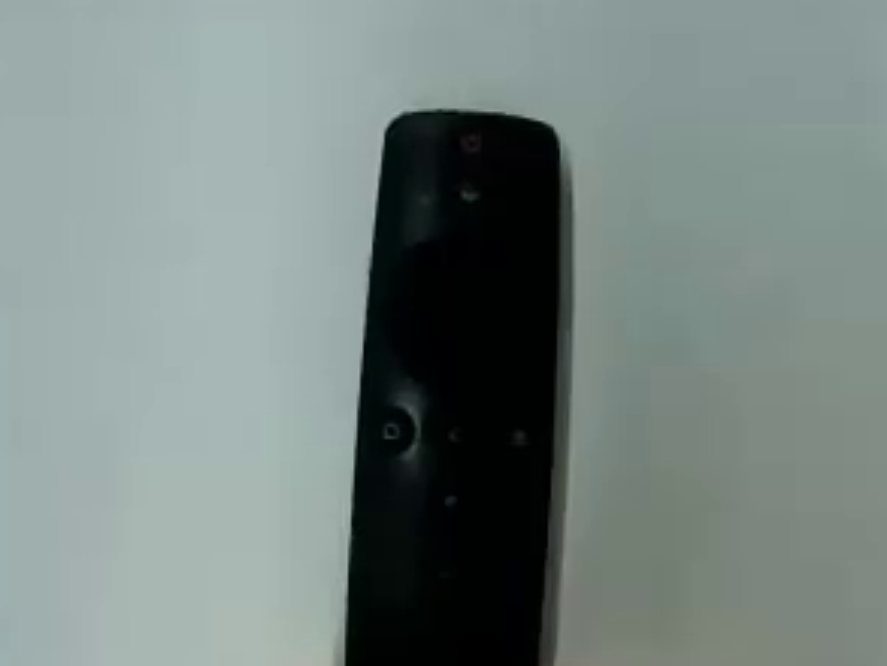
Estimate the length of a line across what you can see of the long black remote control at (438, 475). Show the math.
Actual size ≈ 3.4 cm
Edge pixels: (356, 468), (549, 485)
Size in pixels = √((549 − 356)² + (485 − 468)²) = 194 px
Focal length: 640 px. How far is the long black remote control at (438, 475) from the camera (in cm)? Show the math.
Distance from the camera = focal length × actual size ÷ size in pixels = 640 × 3.4 ÷ 194 = 11.2 cm
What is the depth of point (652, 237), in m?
0.144
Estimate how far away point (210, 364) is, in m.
0.145
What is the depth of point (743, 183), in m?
0.144
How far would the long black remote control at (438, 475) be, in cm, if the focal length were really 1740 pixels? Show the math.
Distance from the camera = focal length × actual size ÷ size in pixels = 1740 × 3.4 ÷ 194 = 30.5 cm
